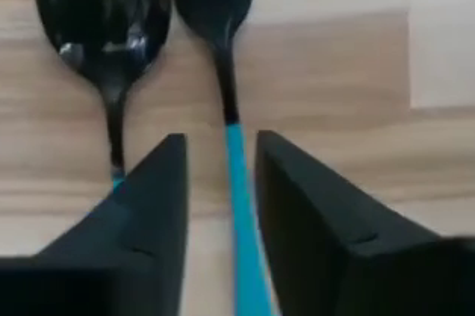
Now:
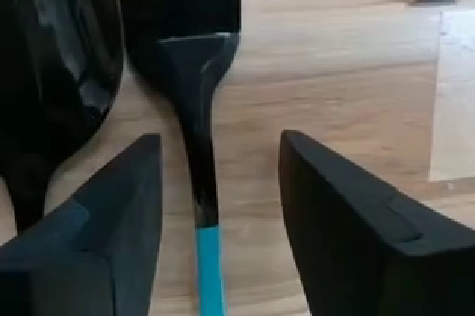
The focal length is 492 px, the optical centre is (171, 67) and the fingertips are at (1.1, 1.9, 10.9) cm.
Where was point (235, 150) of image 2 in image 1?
[252, 77]
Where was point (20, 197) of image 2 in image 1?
[110, 103]
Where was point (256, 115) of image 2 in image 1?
[267, 52]
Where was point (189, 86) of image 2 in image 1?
[218, 31]
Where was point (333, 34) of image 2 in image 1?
out of view
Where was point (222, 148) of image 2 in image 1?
[242, 77]
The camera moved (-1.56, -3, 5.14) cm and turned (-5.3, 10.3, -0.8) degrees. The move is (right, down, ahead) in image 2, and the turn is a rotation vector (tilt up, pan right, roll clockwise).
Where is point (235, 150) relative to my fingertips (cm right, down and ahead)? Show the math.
Match in image 1: (252, 77)
Lens distortion: small
Without the rotation = (252, 77) rotated by (5.3, -10.3, 0.8) degrees = (163, 32)
Disparity in y = 32 - 150 = -118 px
Pixels from centre = 32 - 67 = -35 px
Depth = (focal length * move down - pixels from centre * move ahead) / disparity = (492 * (-3) - (-35) * 5.14) / (-118) = (-1476 - (-179.9)) / (-118) = -1296.1 / (-118) = 11.0 cm
Right of the camera = (x - centre x) * depth / focal length = (235 - 171) * 11.0 / 492 = 1.4 cm
Down from the camera = (y - centre y) * depth / focal length = (150 - 67) * 11.0 / 492 = 1.9 cm
From the fingertips = (right, down, depth) - fingertips = (1.4, 1.9, 11.0) - (1.1, 1.9, 10.9) = (0.3, 0.0, 0.1) cm
Between the fingers? yes
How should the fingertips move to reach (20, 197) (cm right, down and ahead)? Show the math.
Match in image 1: (110, 103)
Lens distortion: small
Without the rotation = (110, 103) rotated by (5.3, -10.3, 0.8) degrees = (17, 56)
Disparity in y = 56 - 197 = -141 px
Pixels from centre = 56 - 67 = -11 px
Depth = (focal length * move down - pixels from centre * move ahead) / disparity = (492 * (-3) - (-11) * 5.14) / (-141) = (-1476 - (-56.54)) / (-141) = -1419.46 / (-141) = 10.1 cm
Right of the camera = (x - centre x) * depth / focal length = (20 - 171) * 10.1 / 492 = -3.1 cm
Down from the camera = (y - centre y) * depth / focal length = (197 - 67) * 10.1 / 492 = 2.7 cm
From the fingertips = (right, down, depth) - fingertips = (-3.1, 2.7, 10.1) - (1.1, 1.9, 10.9) = (-4.2, 0.8, -0.8) cm
Between the fingers? maybe
